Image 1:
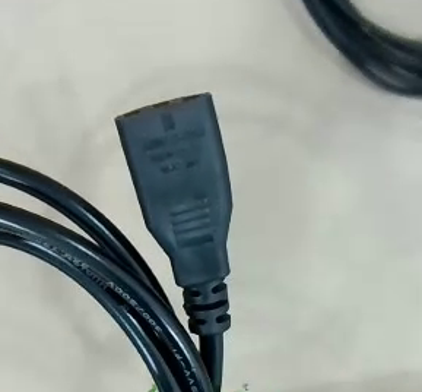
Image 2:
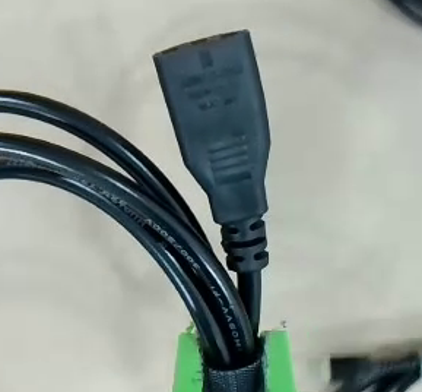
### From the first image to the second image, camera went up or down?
Down.

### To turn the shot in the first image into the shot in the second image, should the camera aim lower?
Yes.

